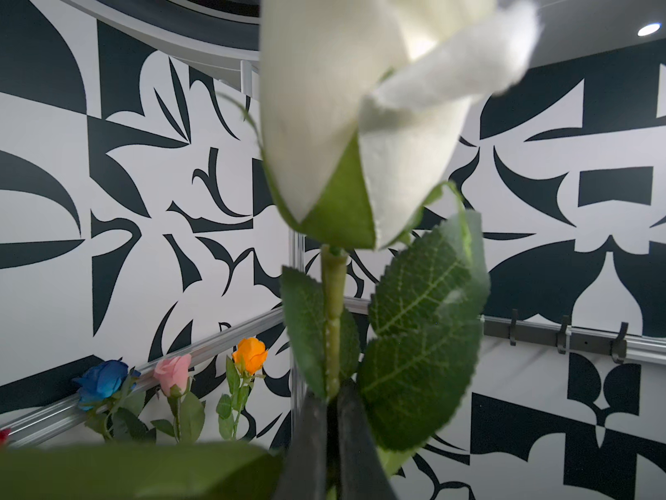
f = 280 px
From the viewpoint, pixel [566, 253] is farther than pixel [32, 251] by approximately 7.1 inches.
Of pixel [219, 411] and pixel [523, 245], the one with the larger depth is pixel [523, 245].
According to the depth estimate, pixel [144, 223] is 18.8 inches from the camera.
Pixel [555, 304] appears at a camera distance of 21.9 inches.
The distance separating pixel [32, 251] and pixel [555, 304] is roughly 33.8 inches.
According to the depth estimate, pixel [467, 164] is 24.1 inches from the camera.
